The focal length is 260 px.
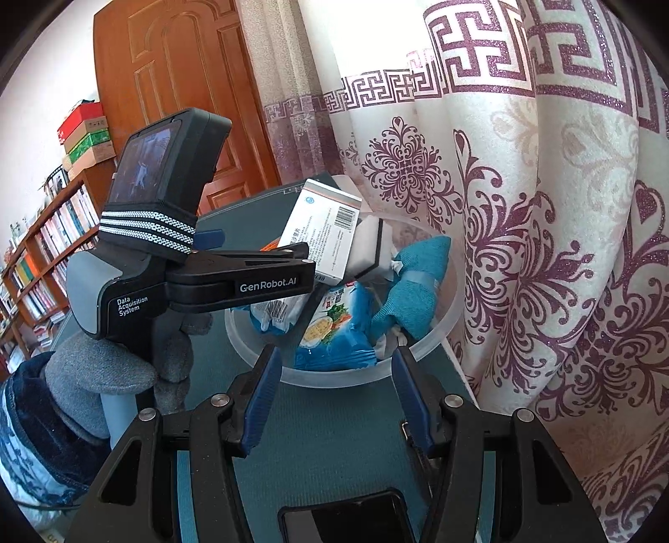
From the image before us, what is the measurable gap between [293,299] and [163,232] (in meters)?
0.133

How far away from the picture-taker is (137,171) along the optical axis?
94 mm

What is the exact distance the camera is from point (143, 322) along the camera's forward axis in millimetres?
89

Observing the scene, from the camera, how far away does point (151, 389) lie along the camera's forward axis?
116 mm

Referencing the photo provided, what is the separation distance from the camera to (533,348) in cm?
9.1

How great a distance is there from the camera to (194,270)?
104mm

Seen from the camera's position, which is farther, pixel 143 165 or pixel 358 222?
pixel 358 222

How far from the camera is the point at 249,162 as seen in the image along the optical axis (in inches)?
37.87

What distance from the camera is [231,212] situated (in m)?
0.536

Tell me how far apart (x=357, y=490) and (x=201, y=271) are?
0.154 meters

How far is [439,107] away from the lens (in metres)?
0.165

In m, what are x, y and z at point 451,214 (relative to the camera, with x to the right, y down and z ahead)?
(0.110, -0.065, 0.220)

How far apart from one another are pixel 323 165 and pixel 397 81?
349mm

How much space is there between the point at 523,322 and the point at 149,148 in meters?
0.204

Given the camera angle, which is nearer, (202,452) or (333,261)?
(202,452)

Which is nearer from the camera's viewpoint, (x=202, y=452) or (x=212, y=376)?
(x=202, y=452)

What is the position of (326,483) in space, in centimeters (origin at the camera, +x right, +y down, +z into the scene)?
(-0.6, 12.8, 12.8)

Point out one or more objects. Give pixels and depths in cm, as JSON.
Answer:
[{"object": "box", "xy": [320, 234], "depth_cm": 23.1}, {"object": "blue noodle packet", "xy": [335, 326], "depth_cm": 16.8}, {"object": "bowl", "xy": [443, 331], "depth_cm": 16.1}]
